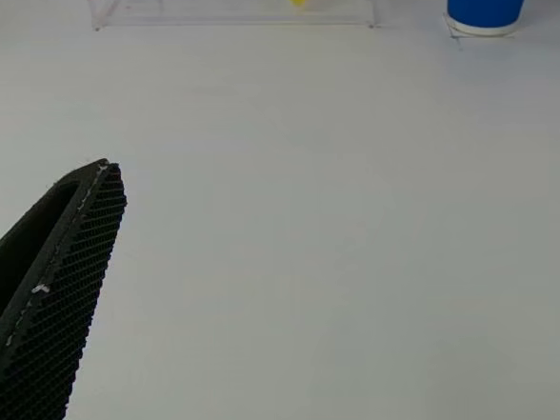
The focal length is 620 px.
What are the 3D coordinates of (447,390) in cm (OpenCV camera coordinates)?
(6.7, 7.2, 24.5)

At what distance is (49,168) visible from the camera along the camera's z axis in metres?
0.371

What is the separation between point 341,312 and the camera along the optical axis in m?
0.277

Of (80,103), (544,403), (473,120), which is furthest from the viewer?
(80,103)

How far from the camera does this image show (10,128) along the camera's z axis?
40.6 centimetres

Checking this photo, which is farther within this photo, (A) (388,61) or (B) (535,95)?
(A) (388,61)

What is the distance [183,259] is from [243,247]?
3.0 centimetres

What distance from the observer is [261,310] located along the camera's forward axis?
11.03 inches

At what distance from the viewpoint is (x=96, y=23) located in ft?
1.709

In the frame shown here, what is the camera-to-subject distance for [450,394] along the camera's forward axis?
0.243m

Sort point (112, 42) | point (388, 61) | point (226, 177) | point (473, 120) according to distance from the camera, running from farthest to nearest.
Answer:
1. point (112, 42)
2. point (388, 61)
3. point (473, 120)
4. point (226, 177)

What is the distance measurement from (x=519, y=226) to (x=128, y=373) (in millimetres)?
204

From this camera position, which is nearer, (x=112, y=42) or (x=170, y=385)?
(x=170, y=385)

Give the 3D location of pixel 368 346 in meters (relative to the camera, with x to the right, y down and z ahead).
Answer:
(0.038, 0.058, 0.263)

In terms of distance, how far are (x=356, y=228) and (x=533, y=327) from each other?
3.89 inches

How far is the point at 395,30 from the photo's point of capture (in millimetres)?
505

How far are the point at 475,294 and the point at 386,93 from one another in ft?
0.614

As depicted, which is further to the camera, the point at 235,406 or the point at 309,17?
the point at 309,17

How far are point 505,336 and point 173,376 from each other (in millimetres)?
141

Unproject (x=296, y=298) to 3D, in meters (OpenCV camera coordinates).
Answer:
(0.008, 0.040, 0.285)

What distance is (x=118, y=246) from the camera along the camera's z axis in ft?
1.033

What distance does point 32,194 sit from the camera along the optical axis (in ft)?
1.154

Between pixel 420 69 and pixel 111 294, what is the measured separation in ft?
0.929
